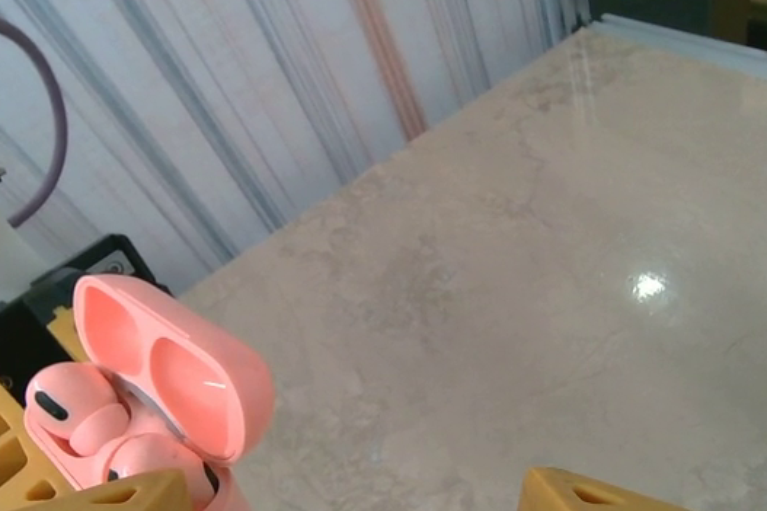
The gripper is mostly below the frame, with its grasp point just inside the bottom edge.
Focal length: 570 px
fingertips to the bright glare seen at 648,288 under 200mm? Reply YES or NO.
NO
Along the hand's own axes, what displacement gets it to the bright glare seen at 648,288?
right 225mm, down 125mm, forward 326mm
